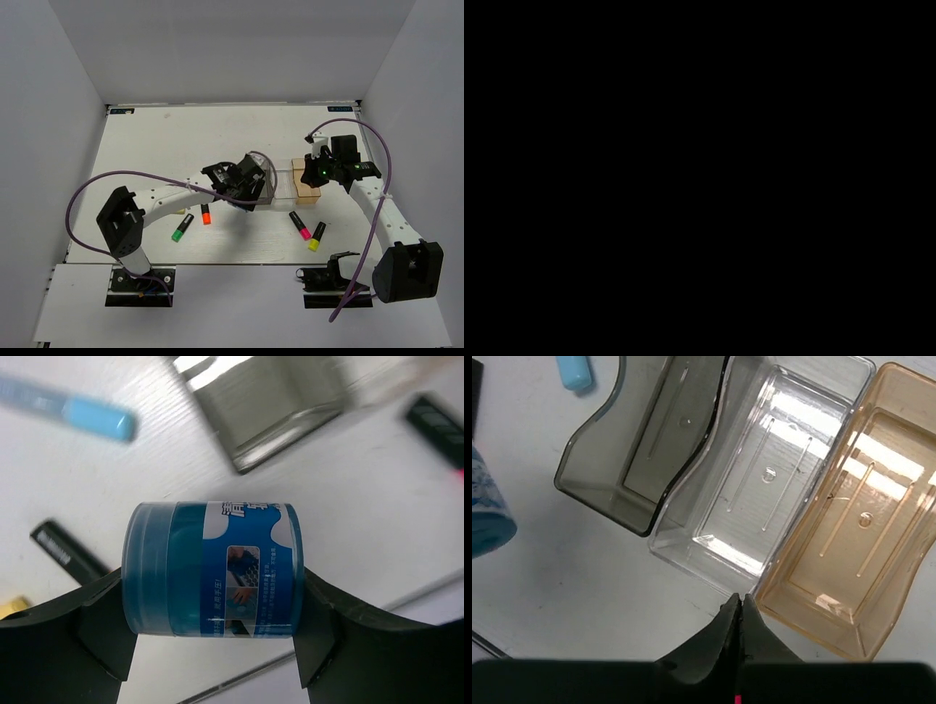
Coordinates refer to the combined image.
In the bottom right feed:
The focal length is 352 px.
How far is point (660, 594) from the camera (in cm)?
30.7
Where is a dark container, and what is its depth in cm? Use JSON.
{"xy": [639, 440], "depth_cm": 29.1}
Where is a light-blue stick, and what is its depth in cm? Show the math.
Pixel: (572, 364)
Endpoints: (559, 370), (590, 362)
Apparent size = √((590 - 559)² + (370 - 362)²) = 32 px
Real size ≈ 2.4 cm
Depth = focal length × real size / apparent size = 352 × 2.4 / 32 = 26.4 cm
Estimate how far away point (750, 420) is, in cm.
27.1
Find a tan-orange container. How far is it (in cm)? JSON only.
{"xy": [890, 512], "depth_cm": 25.9}
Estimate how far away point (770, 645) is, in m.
0.091
